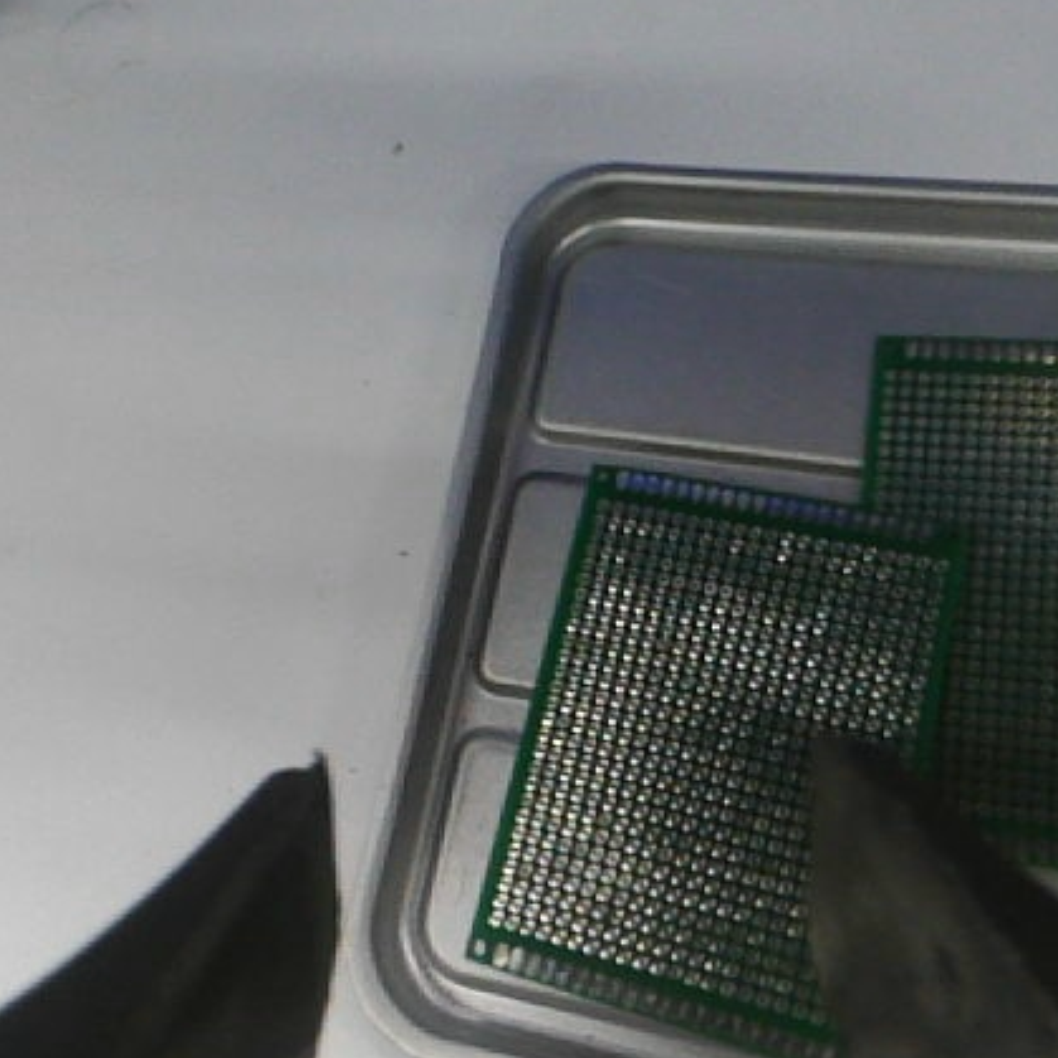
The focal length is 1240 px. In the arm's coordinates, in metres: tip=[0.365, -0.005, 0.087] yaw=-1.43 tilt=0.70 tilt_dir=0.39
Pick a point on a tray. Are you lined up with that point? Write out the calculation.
Tray: pixel (688, 321)
Spot straight below the gripper: (685, 875)
Gap right in the picture ≈ 0.006 m
Gap up in the picture ≈ 0.093 m
Picture right, in the arm's axes = (cos(yaw), sin(yaw)) = (cos(-1.43), sin(-1.43)) = (0.140, -0.990)
Picture up, in the arm's axes = (-sin(yaw), cos(yaw)) = (0.990, 0.140)
Move = gap right · picture right + gap up · picture up = 0.006 · (0.140, -0.990) + 0.093 · (0.990, 0.140) = (0.093, 0.007) m
New position = tip + move = (0.365, -0.005) + (0.093, 0.007) = (0.458, 0.002) m
Distance to move = √(0.093² + 0.007²) = 0.093 m
Lined up (within 0.02 m)? 0.093 ≥ 0.02, so no
